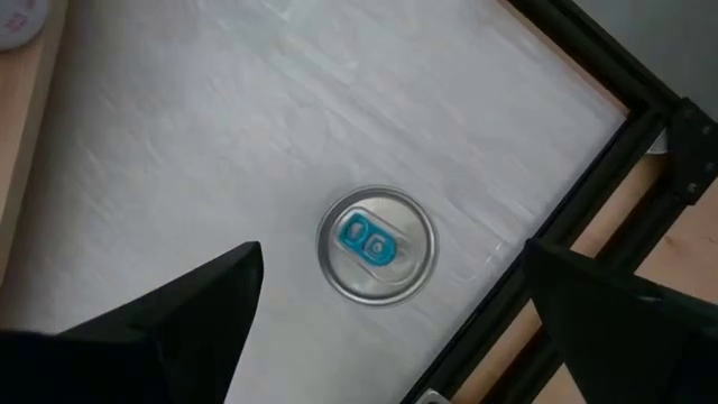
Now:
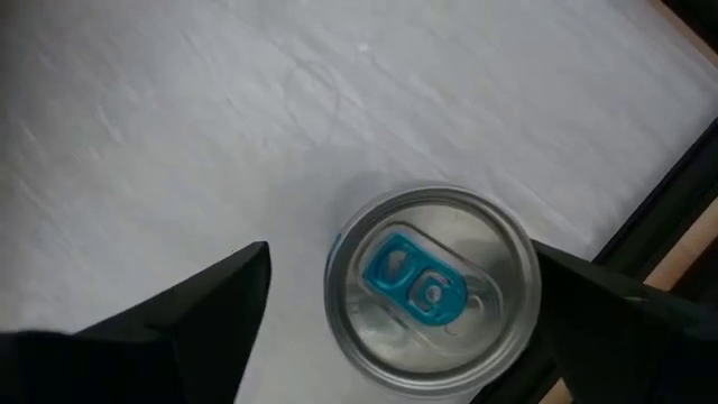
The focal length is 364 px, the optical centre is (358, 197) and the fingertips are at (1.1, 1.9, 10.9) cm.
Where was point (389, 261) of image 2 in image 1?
[352, 228]
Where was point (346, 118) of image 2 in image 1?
[333, 143]
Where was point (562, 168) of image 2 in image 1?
[498, 176]
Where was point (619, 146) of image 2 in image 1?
[540, 159]
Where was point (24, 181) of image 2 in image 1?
[86, 192]
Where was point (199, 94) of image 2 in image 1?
[220, 125]
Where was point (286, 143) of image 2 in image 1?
[287, 162]
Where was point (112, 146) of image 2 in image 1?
[154, 164]
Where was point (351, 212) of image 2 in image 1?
[329, 205]
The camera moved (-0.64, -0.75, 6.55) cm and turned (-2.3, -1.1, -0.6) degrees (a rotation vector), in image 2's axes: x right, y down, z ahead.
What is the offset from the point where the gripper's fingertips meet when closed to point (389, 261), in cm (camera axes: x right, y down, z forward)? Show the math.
Same point in image 1: (352, 228)
Lens distortion: small
Without the rotation = (352, 228) rotated by (2.3, 1.1, 0.6) degrees = (359, 213)
Shift in y = 213 - 261 = -48 px
Pixels from centre = 213 - 197 = 16 px
Depth = (focal length * move down - pixels from centre * move ahead) / shift = (364 * (-0.75) - 16 * 6.55) / (-48) = (-273 - 104.8) / (-48) = -377.8 / (-48) = 7.9 cm
Right of the camera = (x - centre x) * depth / focal length = (389 - 358) * 7.9 / 364 = 0.7 cm
Down from the camera = (y - centre y) * depth / focal length = (261 - 197) * 7.9 / 364 = 1.4 cm
From the fingertips = (right, down, depth) - fingertips = (0.7, 1.4, 7.9) - (1.1, 1.9, 10.9) = (-0.4, -0.5, -3.0) cm
Would the fingertips close on that exact spot? maybe
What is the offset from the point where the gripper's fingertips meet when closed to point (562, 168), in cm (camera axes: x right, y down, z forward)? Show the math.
Same point in image 1: (498, 176)
Lens distortion: small
Without the rotation = (498, 176) rotated by (2.3, 1.1, 0.6) degrees = (507, 163)
Shift in x = 507 - 562 = -55 px
Pixels from centre = 507 - 358 = 149 px
Depth = (focal length * move right - pixels from centre * move ahead) / shift = (364 * (-0.64) - 149 * 6.55) / (-55) = (-232.96 - 975.95) / (-55) = -1208.91 / (-55) = 22.0 cm
Right of the camera: about 12.5 cm
Down from the camera: about -1.7 cm
From the fingertips = (right, down, depth) - fingertips = (12.5, -1.7, 22.0) - (1.1, 1.9, 10.9) = (11.4, -3.6, 11.1) cm
Would the fingertips close on that exact spot? no
